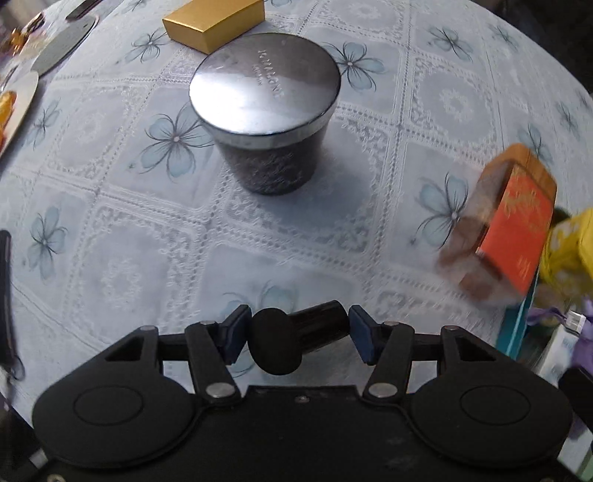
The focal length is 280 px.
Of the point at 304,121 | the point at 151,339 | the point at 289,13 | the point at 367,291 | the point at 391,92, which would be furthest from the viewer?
the point at 289,13

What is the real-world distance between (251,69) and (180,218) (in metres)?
0.126

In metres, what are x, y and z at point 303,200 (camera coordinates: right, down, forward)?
(0.000, -0.033, 0.206)

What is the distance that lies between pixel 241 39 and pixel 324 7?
23.6 centimetres

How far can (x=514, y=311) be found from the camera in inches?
7.30

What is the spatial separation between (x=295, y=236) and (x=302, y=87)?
0.353 feet

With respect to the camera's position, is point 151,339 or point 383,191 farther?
point 383,191

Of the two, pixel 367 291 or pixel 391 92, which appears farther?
pixel 391 92

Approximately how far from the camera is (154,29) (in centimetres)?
24.6

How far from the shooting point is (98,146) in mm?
210

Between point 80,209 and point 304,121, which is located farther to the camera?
point 80,209

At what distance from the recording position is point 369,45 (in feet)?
0.806

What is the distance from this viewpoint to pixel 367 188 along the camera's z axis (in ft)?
0.692

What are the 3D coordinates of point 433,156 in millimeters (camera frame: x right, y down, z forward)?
(116, -78, 220)

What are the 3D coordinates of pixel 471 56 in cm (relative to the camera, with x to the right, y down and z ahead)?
(23.1, -25.7, 25.9)

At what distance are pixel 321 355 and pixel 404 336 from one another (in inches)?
4.26

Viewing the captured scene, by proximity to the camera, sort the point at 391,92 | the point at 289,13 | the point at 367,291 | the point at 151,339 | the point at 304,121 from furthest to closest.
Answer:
the point at 289,13 → the point at 391,92 → the point at 367,291 → the point at 304,121 → the point at 151,339

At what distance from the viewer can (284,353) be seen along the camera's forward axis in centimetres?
12.9

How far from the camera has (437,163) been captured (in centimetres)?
21.9

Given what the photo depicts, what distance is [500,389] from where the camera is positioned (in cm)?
4.9

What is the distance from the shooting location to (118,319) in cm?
18.2

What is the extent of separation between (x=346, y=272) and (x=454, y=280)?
90 millimetres

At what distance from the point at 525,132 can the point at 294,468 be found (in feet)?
1.266
